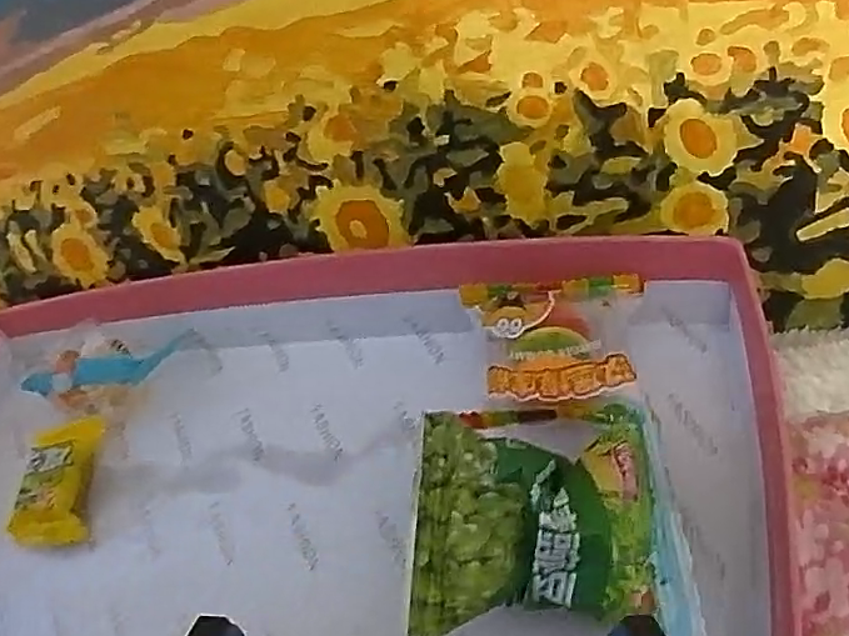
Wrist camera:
Query: Would you mind estimating how wide the green packet at pixel 515,521 is in millimetres? Use a full sentence.
Result: The estimated width of the green packet at pixel 515,521 is 55 mm.
Query: i need the depth for the green packet at pixel 515,521
Measure in millimetres. Use a full sentence.
Result: From the viewpoint of this photo, the green packet at pixel 515,521 is 166 mm away.
